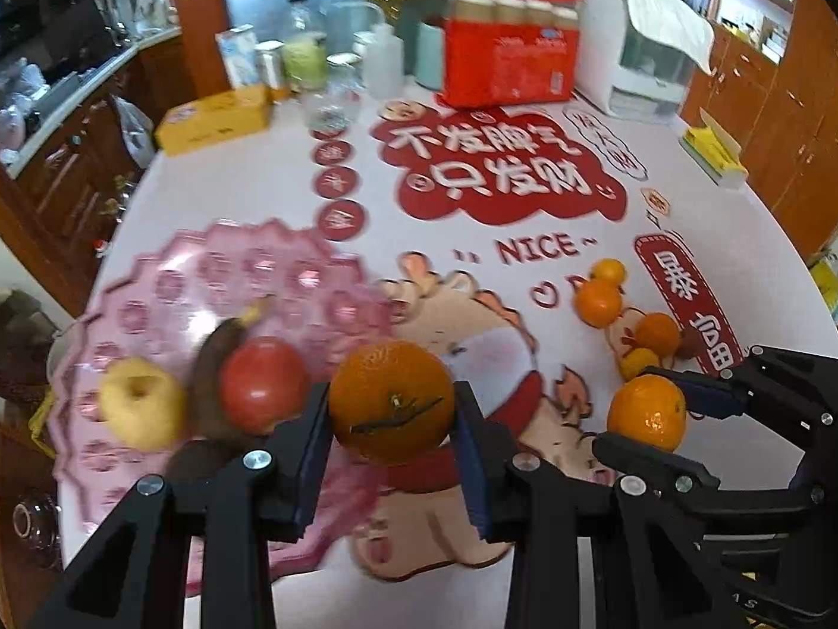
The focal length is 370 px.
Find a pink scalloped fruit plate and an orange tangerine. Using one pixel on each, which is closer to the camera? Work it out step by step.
Pink scalloped fruit plate: pixel (245, 266), depth ≈ 28.9 cm
Orange tangerine: pixel (391, 403), depth ≈ 9.5 cm
Depths: 9.5 < 28.9
Closer to the camera: orange tangerine
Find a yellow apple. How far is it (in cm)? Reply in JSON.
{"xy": [141, 403], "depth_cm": 19.6}
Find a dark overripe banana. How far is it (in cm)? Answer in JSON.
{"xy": [212, 366], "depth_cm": 25.1}
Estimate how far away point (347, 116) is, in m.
0.49
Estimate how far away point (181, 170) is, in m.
0.46
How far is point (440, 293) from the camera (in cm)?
32.2
